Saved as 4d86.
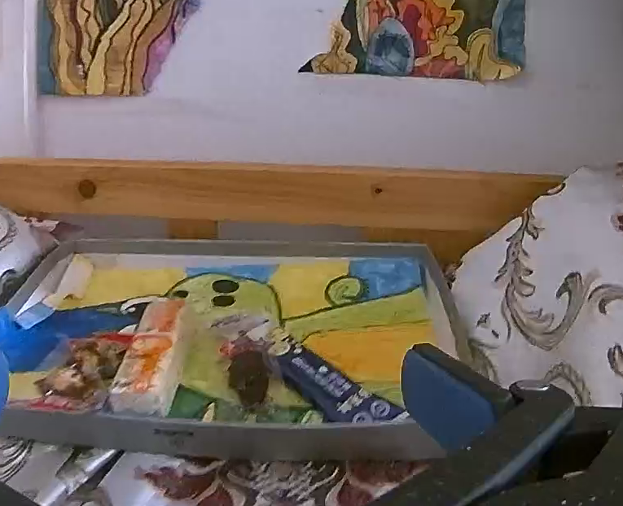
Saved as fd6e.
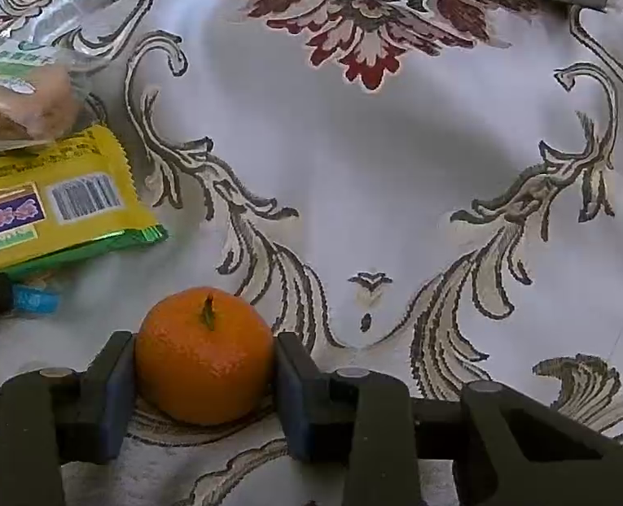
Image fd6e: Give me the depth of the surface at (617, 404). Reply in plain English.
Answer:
Maybe 0.136 metres.
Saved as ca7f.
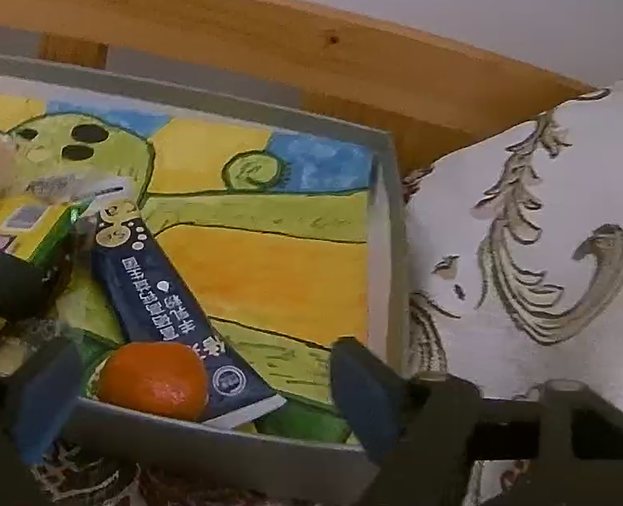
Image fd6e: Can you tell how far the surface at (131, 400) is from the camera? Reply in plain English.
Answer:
I'd estimate 0.127 metres.
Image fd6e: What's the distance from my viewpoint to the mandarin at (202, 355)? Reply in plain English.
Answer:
Looks like 0.127 metres.
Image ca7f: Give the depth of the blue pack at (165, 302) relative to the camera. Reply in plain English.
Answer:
Its depth is about 0.243 metres.
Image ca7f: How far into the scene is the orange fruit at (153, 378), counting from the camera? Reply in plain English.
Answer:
Close to 0.181 metres.
